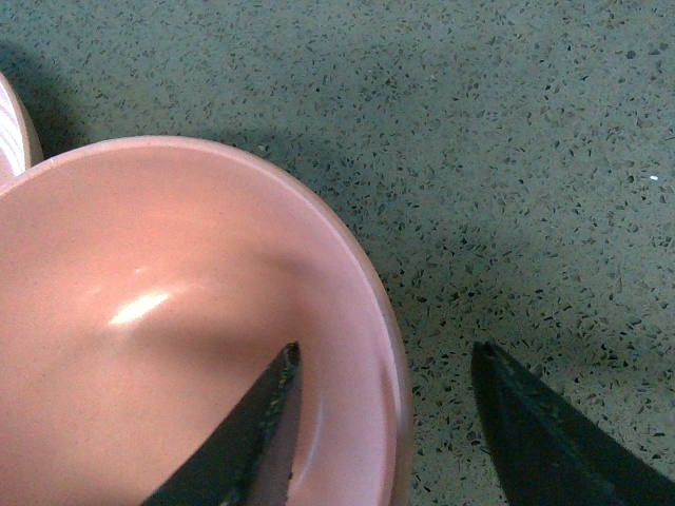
> What is the distance between the camera and the deep pink bowl at (158, 317)?
15.5 cm.
> Given the spot at pixel (137, 425) and the spot at pixel (76, 119), return the one closer to the camera.
The spot at pixel (137, 425).
> Is the spot at pixel (509, 278) nearer to the camera than the spot at pixel (305, 102), or the other way round?
The spot at pixel (509, 278).
> For this image, determine the depth of the spot at pixel (575, 456).
6.4 cm.
> camera to the spot at pixel (600, 60) distance pls
15.6 cm.
> What's the depth to the spot at pixel (204, 147)?
10.5 cm.
